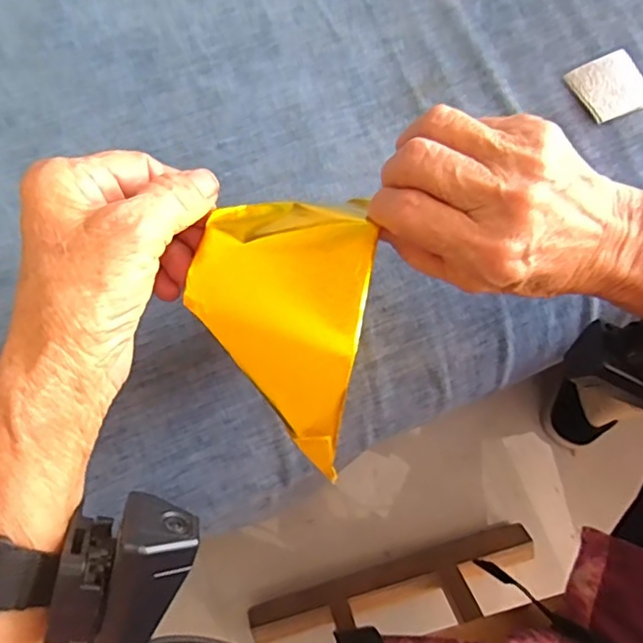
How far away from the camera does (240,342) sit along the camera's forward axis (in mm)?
250

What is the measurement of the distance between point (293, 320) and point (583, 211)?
13.7 centimetres

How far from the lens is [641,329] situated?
0.986 ft

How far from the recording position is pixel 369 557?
69.7cm

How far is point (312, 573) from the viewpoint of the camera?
0.689 m

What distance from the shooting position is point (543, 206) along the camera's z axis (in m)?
0.238

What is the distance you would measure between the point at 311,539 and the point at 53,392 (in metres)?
0.552

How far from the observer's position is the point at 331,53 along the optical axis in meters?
0.392

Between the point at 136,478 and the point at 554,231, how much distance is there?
0.807 feet

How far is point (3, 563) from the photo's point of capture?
0.201 meters

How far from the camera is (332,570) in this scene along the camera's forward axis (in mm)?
692

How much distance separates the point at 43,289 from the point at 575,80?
352mm

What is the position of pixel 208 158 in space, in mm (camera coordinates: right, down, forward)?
(-72, -104, 364)

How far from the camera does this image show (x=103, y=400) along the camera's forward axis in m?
0.232

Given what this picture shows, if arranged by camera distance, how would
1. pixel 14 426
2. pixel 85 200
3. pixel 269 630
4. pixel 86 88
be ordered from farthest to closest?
pixel 269 630 → pixel 86 88 → pixel 85 200 → pixel 14 426

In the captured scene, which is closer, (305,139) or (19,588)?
(19,588)

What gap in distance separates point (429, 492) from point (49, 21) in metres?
0.627

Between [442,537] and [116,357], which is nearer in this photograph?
[116,357]

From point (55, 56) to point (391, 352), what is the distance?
29.4 cm

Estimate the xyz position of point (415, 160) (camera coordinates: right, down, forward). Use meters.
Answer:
(0.039, -0.067, 0.243)

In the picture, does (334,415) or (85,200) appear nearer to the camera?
(85,200)

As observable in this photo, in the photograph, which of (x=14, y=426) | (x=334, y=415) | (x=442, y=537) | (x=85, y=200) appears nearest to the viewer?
(x=14, y=426)

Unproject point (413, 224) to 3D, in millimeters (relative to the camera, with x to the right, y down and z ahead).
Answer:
(39, -41, 247)
